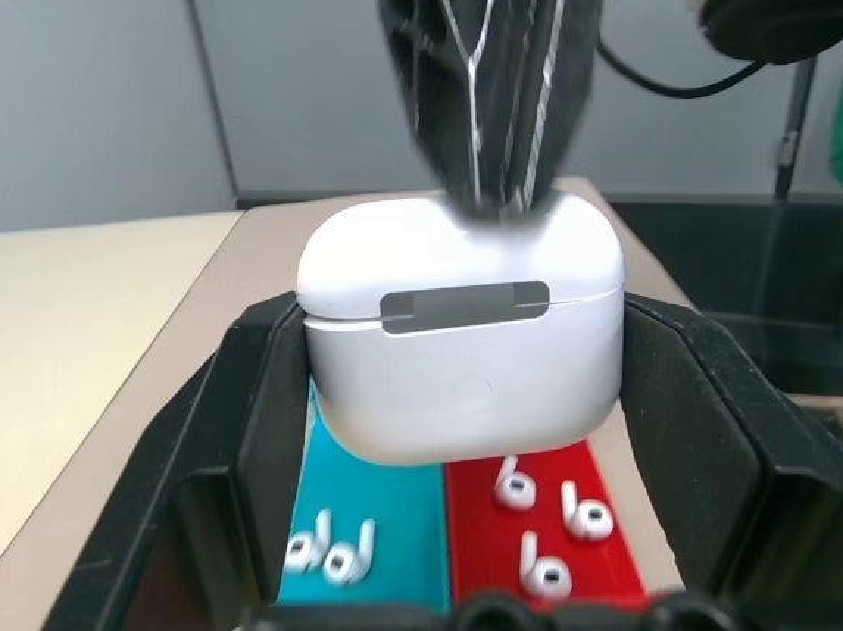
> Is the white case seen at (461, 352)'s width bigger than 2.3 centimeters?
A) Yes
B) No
A
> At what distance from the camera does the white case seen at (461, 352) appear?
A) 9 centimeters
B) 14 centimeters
A
